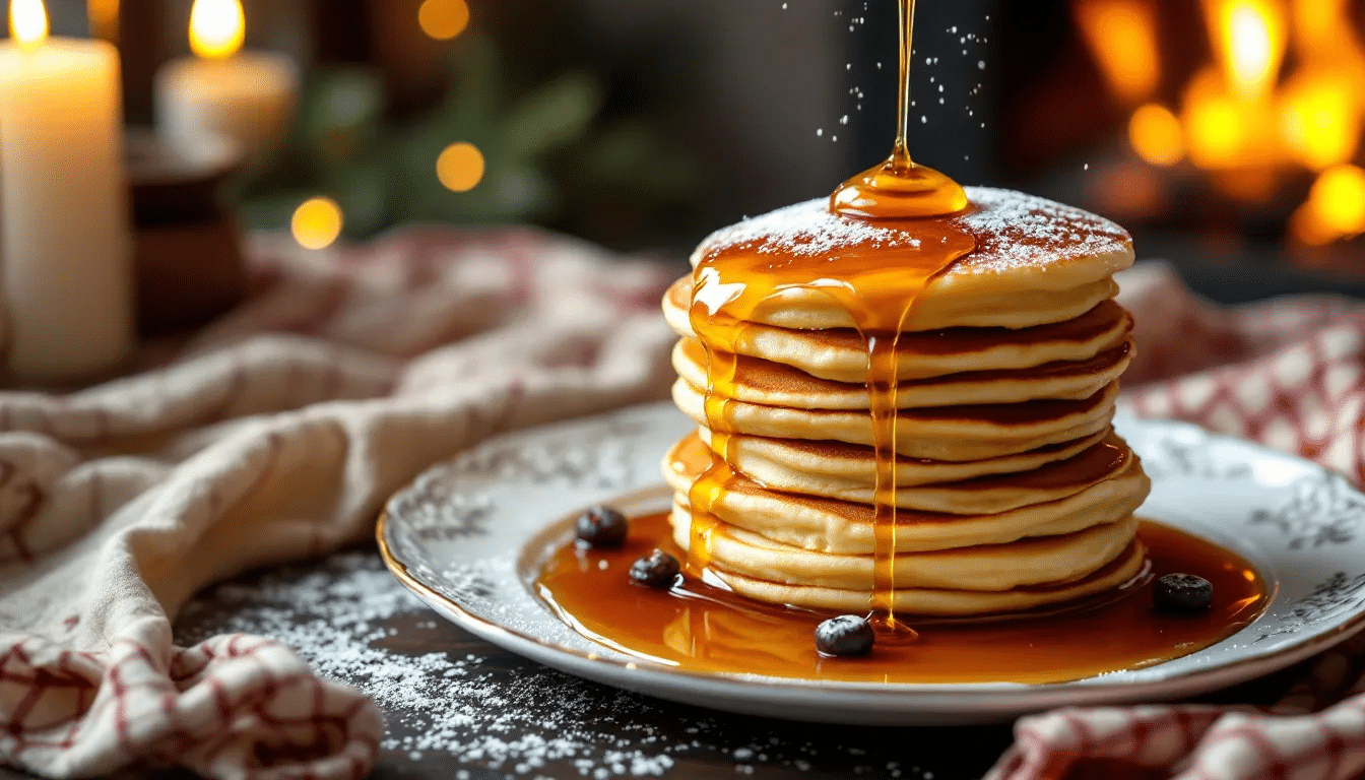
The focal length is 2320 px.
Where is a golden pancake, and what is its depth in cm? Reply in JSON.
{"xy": [909, 523], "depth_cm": 55.5}
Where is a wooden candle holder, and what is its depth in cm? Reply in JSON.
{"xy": [183, 237], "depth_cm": 83.3}
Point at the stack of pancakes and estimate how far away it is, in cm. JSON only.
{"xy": [959, 420], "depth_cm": 55.1}
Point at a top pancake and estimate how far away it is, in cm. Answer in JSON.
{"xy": [972, 289], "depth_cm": 54.1}
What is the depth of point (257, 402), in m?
0.753
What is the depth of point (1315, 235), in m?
1.159
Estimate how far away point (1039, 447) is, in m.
0.564
